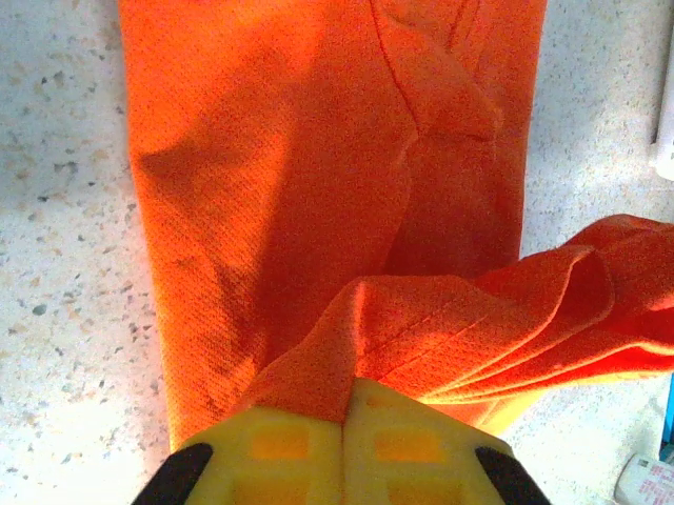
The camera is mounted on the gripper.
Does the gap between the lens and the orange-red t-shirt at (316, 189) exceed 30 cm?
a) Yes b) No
b) No
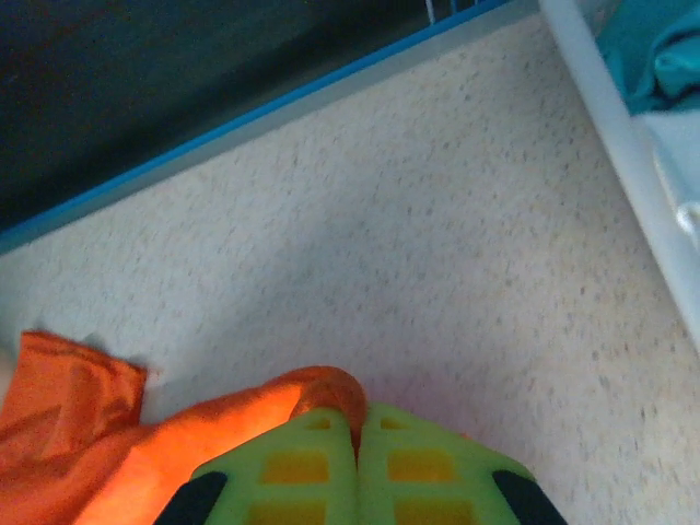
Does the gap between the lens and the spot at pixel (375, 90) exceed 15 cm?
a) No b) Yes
b) Yes
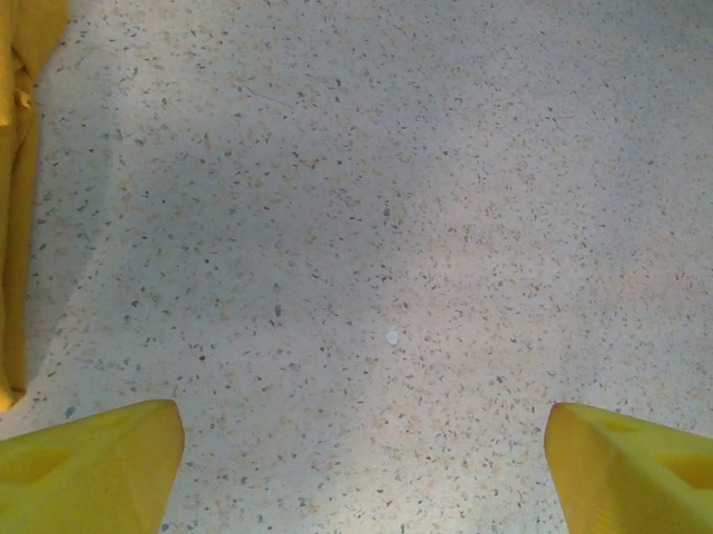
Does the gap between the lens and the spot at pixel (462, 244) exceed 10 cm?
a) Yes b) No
a) Yes
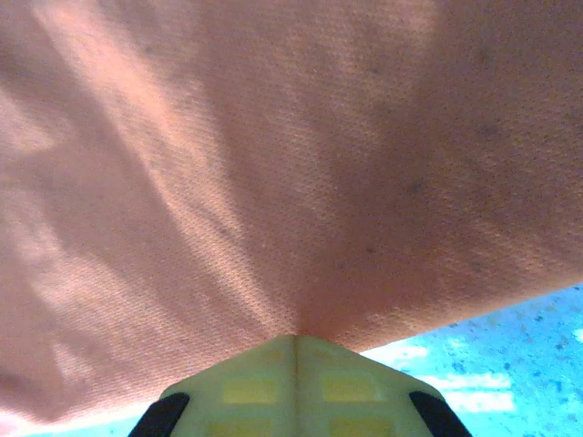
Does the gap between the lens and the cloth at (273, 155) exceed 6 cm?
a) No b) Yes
b) Yes
